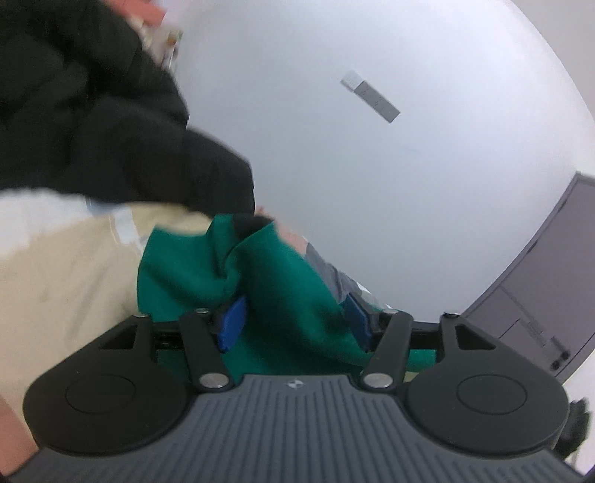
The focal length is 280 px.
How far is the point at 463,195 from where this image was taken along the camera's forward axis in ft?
4.32

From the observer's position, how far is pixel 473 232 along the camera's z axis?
4.492ft

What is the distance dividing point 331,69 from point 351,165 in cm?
51.0

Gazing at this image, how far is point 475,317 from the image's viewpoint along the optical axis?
4.623 ft

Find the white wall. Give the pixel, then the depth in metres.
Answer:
[372,97], 1.234 metres

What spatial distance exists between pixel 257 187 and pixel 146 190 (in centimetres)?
113.2

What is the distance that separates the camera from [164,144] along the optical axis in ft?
1.10

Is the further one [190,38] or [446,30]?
[190,38]

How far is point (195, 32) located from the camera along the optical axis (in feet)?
3.97

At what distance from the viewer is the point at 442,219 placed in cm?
137.4

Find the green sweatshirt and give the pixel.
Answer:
(272, 282)

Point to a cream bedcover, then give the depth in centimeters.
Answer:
(67, 275), 18.5 centimeters

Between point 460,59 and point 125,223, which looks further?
point 460,59

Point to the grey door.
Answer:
[550, 290]

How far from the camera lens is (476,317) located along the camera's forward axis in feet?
4.60

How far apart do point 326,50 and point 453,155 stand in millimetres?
851

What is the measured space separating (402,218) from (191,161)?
4.069 feet

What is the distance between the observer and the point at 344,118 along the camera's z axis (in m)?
1.29

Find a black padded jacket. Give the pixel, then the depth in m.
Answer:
(93,122), 0.262 m

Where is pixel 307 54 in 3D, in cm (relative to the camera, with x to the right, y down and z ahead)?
(4.0, -92.9, 120.4)

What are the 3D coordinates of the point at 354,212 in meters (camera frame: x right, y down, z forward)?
(0.284, -0.126, 1.425)
